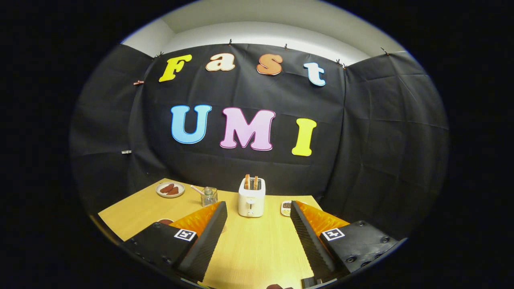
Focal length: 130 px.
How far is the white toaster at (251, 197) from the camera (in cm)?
56.0
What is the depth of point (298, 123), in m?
0.87
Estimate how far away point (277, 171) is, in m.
0.90
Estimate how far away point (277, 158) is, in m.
0.89
